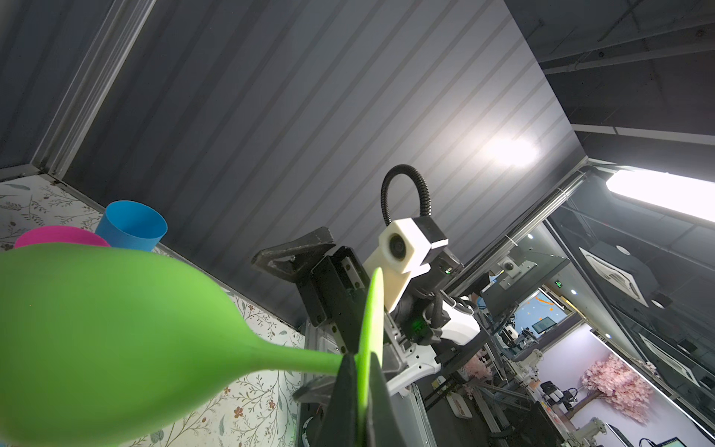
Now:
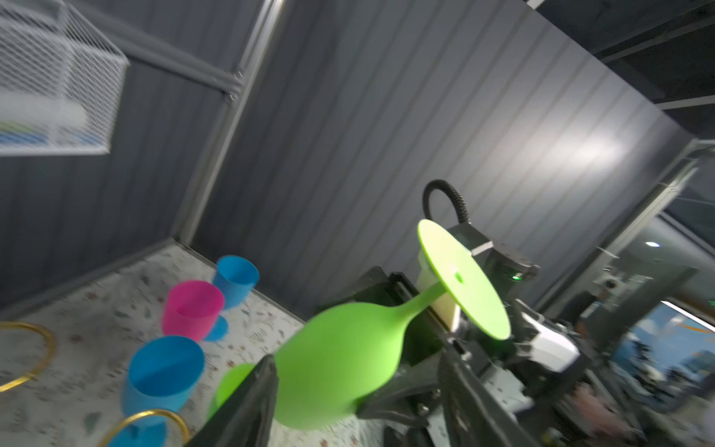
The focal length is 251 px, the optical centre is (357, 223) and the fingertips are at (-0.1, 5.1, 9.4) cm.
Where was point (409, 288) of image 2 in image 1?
[357, 265]
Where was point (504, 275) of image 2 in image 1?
[438, 267]
